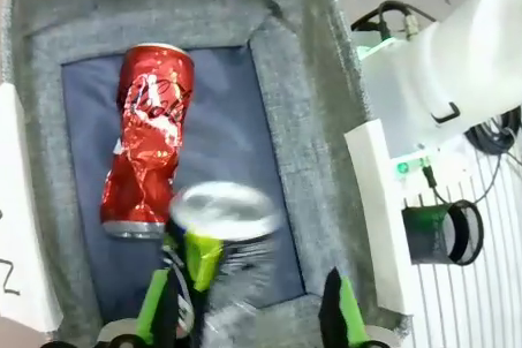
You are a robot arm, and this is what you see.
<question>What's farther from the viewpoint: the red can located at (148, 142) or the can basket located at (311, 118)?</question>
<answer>the can basket</answer>
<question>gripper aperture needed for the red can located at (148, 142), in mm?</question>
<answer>approx. 41 mm</answer>
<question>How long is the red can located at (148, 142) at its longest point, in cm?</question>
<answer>approx. 12.9 cm</answer>
